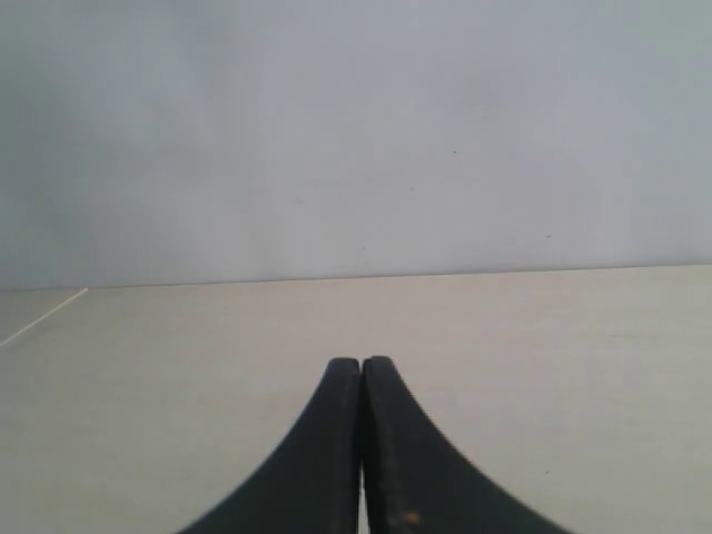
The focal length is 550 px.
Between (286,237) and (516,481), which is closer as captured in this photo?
(516,481)

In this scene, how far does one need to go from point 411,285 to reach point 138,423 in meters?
0.355

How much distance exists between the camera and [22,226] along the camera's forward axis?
88.9cm

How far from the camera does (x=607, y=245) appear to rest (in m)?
0.652

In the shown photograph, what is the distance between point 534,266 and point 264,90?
0.400 meters

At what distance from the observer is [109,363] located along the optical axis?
0.704 m

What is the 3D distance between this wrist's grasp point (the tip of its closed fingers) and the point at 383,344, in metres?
0.491

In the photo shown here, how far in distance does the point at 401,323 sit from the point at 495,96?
0.275 m

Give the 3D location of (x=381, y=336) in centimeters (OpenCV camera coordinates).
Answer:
(3.0, 10.1, 62.1)

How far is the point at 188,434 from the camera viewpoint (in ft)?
1.774

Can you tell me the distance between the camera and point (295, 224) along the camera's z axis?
752 millimetres

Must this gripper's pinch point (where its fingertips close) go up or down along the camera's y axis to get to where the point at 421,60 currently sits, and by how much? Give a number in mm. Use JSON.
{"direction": "up", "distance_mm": 240}

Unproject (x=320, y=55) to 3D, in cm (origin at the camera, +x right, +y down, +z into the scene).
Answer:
(-3.8, -22.1, 63.3)

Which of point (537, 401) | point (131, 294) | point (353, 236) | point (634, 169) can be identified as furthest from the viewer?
point (131, 294)

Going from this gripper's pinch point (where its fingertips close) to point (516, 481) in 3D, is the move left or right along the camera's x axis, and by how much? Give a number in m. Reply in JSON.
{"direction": "right", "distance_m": 0.118}

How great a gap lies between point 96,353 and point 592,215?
0.652 m

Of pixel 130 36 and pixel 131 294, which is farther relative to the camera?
pixel 131 294

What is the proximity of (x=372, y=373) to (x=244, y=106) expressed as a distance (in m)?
0.630

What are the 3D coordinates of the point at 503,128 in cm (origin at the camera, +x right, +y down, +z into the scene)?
(16.8, -13.4, 62.0)

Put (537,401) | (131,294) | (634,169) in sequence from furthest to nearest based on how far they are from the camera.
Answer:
1. (131,294)
2. (634,169)
3. (537,401)

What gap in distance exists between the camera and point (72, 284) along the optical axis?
92.5 centimetres

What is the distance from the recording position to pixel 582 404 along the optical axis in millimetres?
459

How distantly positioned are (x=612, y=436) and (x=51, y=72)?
0.777 meters

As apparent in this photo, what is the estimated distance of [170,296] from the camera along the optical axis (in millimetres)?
848

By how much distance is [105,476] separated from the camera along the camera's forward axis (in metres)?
0.514

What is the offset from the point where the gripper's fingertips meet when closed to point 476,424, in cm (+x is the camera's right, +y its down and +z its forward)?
(10.2, 11.6, 34.6)
